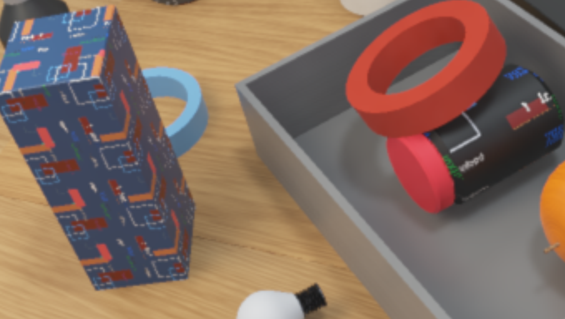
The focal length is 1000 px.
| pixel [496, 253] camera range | 66.4 cm |
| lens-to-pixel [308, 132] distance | 78.2 cm |
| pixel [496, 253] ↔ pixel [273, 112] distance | 19.7 cm |
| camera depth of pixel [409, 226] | 69.4 cm |
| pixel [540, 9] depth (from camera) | 77.1 cm |
